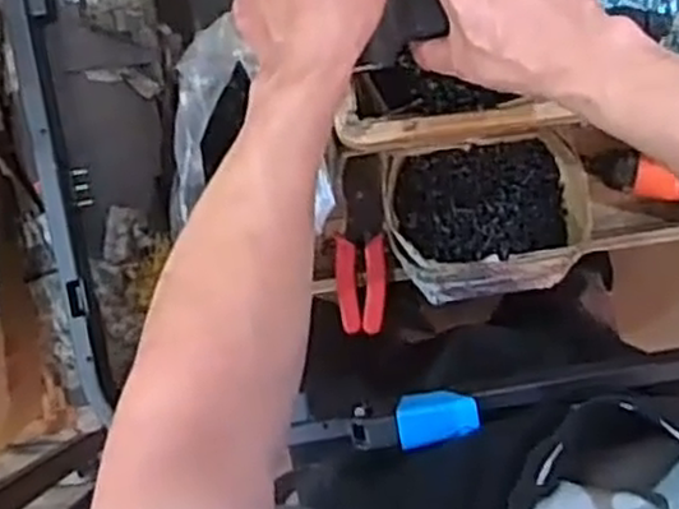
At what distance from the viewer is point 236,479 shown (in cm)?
44.8

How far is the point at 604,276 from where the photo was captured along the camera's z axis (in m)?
1.444

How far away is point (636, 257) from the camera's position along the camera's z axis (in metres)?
1.412

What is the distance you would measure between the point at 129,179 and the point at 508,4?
0.995ft

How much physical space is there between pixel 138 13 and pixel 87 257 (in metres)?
0.185

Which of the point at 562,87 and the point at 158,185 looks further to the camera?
the point at 158,185

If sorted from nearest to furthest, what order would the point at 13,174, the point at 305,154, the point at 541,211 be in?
the point at 305,154 → the point at 13,174 → the point at 541,211

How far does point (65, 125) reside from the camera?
658 mm

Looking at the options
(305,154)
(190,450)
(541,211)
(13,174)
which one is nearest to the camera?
(190,450)

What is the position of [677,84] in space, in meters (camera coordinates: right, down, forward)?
(0.195, -0.099, 0.526)

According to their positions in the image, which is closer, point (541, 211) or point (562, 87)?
point (562, 87)

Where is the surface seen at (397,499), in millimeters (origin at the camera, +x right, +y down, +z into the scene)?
(32, 133, 510)

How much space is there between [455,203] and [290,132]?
0.330 m

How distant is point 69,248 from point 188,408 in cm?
22.1

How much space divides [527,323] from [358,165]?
0.418 m

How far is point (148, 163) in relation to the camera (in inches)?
27.60

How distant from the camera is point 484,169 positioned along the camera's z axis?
0.837 meters

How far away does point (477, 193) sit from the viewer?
83.6cm

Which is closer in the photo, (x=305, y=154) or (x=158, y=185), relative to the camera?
(x=305, y=154)

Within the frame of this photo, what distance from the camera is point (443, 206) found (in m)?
0.829

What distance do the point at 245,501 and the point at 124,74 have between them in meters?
0.360

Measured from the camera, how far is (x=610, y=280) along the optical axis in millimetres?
1445

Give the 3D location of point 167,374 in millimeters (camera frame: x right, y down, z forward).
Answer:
(-88, 61, 474)
